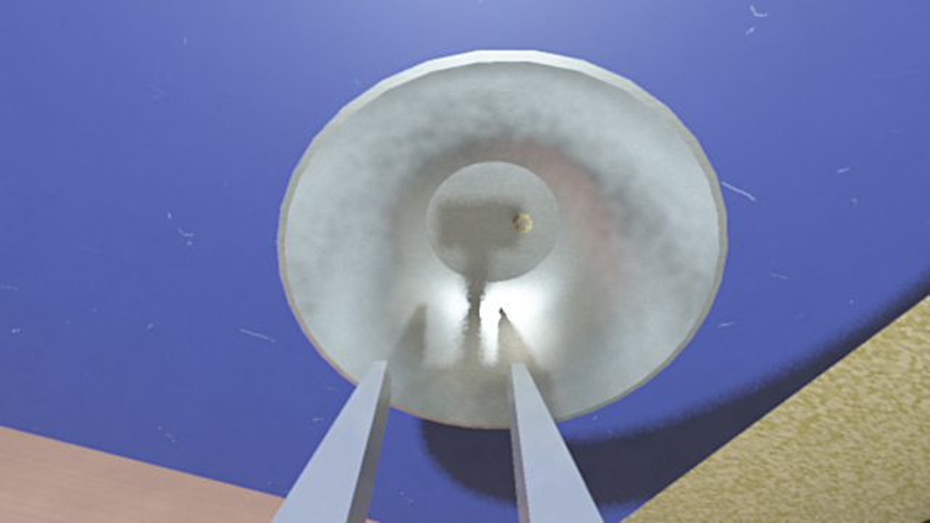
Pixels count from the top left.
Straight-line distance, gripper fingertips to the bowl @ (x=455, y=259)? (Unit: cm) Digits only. 11.5
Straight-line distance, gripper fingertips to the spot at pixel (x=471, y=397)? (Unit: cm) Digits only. 10.7
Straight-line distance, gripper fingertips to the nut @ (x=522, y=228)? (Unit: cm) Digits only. 11.5
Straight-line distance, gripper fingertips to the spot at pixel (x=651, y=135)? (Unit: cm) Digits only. 11.8
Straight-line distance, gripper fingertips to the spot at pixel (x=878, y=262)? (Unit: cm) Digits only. 27.6
